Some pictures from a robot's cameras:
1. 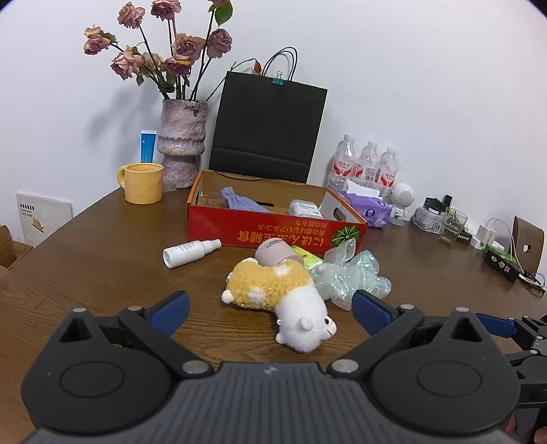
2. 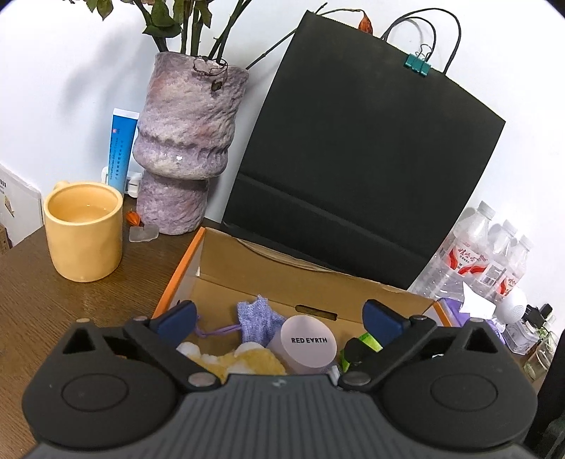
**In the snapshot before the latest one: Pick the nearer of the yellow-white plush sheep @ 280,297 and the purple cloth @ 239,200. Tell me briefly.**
Closer: the yellow-white plush sheep

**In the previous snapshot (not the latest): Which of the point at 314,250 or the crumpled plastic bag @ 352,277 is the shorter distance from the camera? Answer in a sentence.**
Pretty sure it's the crumpled plastic bag @ 352,277.

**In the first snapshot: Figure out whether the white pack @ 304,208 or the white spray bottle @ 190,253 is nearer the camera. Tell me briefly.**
Looks like the white spray bottle.

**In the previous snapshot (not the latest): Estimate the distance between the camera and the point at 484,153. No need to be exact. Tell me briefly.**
71 cm, roughly.

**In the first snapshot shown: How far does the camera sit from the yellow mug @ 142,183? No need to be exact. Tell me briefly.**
Somewhere near 51 cm.

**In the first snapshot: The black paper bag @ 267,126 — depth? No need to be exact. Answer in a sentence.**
The camera is 59 cm from the black paper bag @ 267,126.

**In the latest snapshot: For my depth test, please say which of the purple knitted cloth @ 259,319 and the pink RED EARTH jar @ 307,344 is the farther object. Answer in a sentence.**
I'd go with the purple knitted cloth.

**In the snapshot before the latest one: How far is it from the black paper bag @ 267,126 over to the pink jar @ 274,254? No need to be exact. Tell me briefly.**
Estimated: 38 cm.

